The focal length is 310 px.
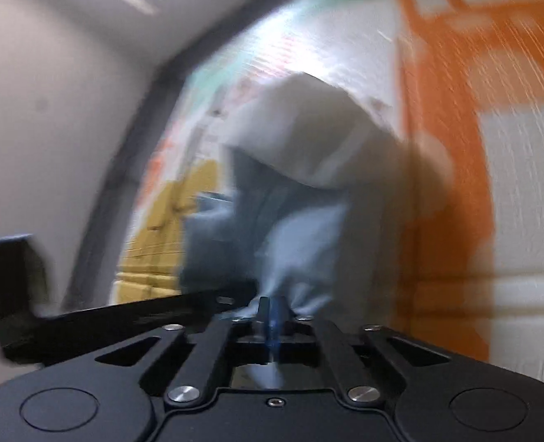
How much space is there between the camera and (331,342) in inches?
3.14

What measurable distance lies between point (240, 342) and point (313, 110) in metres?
0.142

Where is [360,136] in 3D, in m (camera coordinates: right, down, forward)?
(0.052, -0.050, 0.170)

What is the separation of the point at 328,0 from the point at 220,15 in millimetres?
1090

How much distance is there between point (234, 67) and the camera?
57.7 centimetres

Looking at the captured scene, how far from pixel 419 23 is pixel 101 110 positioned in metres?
1.580

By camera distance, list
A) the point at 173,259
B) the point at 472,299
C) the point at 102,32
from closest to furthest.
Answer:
the point at 472,299 → the point at 173,259 → the point at 102,32

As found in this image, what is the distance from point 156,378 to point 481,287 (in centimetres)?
18.0

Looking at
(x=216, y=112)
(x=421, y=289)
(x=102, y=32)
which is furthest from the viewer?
(x=102, y=32)

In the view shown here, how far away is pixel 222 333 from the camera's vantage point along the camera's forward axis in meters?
0.084

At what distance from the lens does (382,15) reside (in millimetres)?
328

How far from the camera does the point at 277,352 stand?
0.295 feet

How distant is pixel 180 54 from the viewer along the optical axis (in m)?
1.529

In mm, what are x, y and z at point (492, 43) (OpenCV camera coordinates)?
(210, -174, 200)

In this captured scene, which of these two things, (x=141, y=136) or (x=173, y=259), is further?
(x=141, y=136)

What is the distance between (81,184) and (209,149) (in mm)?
1161

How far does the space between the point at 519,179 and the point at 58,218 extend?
5.061 feet

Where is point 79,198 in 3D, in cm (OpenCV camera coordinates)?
(-92.2, -11.5, 126.2)

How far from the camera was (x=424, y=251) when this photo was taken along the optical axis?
0.188 m

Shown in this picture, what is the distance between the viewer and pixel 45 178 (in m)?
1.141

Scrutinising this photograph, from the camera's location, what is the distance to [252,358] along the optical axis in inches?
3.56

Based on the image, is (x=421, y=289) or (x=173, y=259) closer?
(x=421, y=289)

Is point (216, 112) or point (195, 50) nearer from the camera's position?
point (216, 112)
